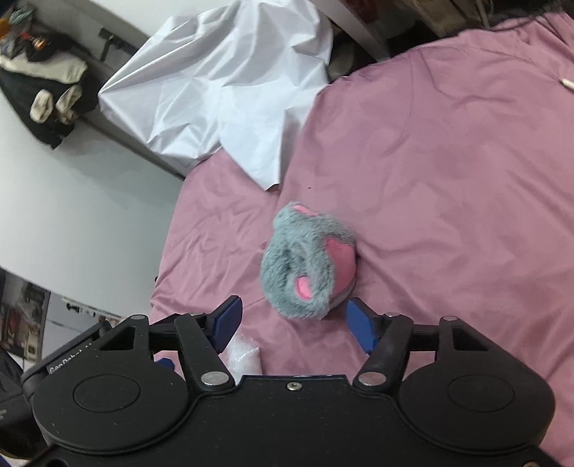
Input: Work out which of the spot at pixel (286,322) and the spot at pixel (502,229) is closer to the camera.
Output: the spot at pixel (502,229)
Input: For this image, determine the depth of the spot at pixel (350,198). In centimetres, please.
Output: around 26.4 cm
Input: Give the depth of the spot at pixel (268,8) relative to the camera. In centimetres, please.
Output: around 36.4 cm
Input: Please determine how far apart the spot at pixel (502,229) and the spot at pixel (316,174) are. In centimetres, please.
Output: around 21.2 cm
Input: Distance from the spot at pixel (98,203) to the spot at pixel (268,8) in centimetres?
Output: around 132.0 cm
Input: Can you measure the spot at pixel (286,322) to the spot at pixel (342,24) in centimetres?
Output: around 51.1 cm
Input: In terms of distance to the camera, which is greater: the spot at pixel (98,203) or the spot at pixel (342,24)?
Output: the spot at pixel (98,203)
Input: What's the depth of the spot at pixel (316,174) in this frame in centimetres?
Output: around 31.1 cm
